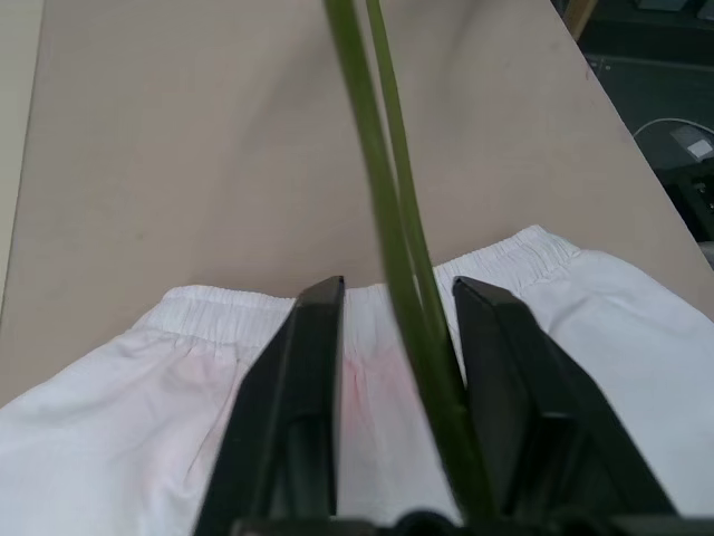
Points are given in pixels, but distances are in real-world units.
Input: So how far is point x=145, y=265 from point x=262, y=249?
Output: 2.7 inches
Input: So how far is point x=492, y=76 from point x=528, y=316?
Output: 10.8 inches
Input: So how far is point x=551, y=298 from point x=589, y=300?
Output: 0.7 inches
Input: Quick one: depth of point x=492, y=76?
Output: 11.9 inches
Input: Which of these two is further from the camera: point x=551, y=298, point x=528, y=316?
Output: point x=551, y=298
